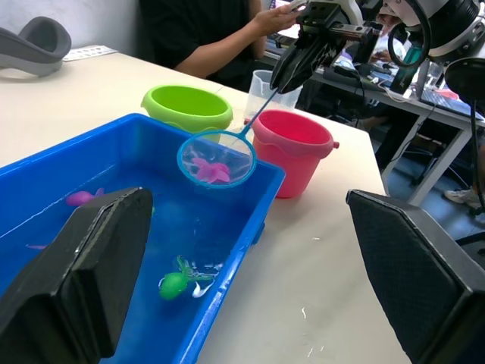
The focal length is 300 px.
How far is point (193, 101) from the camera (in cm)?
44.4
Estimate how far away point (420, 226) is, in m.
0.07
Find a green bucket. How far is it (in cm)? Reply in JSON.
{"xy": [199, 109], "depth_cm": 44.6}
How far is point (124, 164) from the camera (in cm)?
34.9
